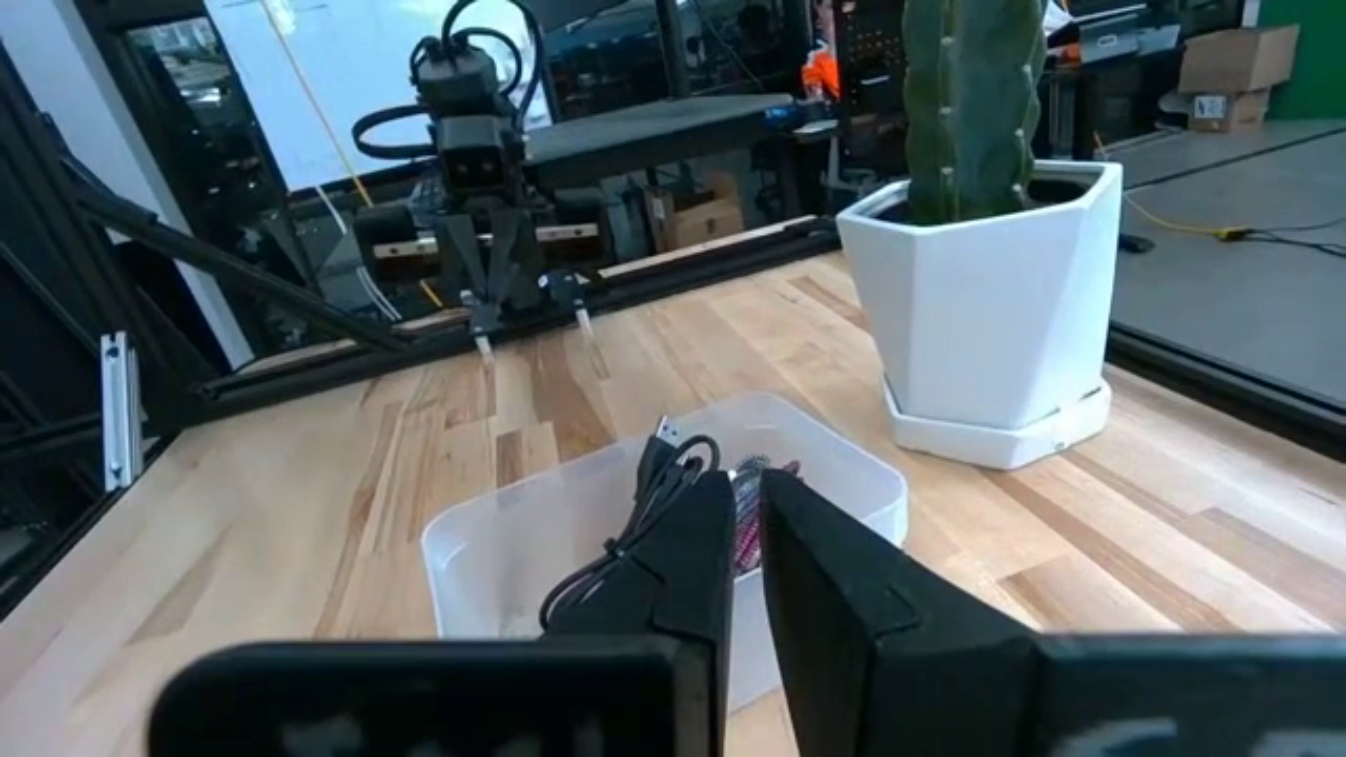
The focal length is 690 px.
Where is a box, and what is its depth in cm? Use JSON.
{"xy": [699, 217], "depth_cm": 347.6}
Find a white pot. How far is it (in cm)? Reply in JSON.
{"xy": [983, 291], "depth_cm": 33.8}
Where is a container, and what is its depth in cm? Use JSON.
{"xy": [520, 535], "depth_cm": 34.0}
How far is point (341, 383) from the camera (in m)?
0.719
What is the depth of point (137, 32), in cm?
295.2
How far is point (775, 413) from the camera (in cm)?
36.2
